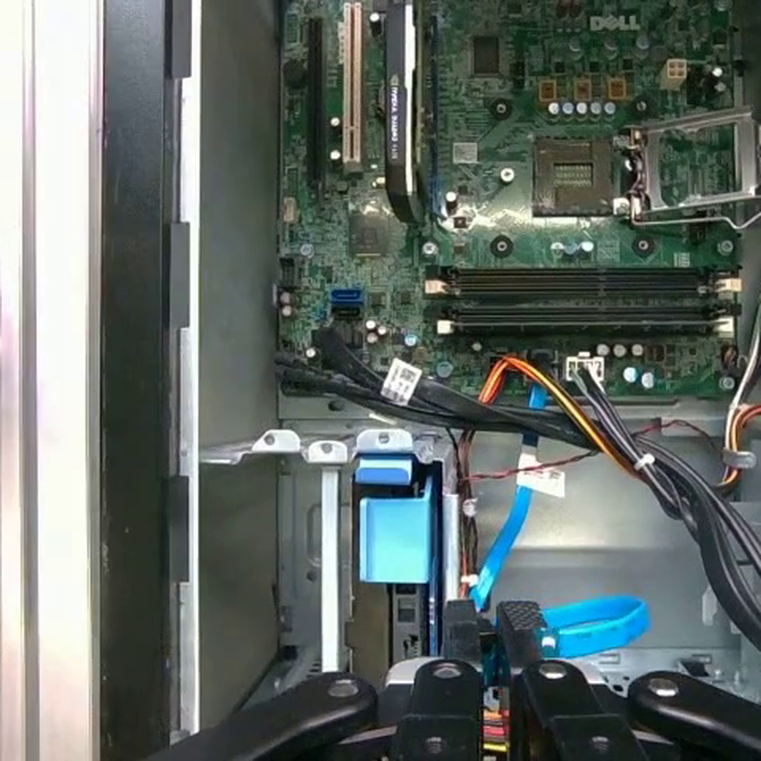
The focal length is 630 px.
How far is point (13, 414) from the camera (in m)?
0.364
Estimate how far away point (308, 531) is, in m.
0.351
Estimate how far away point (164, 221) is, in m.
0.184
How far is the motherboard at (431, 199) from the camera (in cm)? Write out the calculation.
Real size ≈ 21.9 cm
Edges: (281, 199), (701, 199)
Size in the image = 701 - 281 = 420 px
Depth = focal length × real size / size in the image = 630 × 21.9 / 420 = 32.9 cm
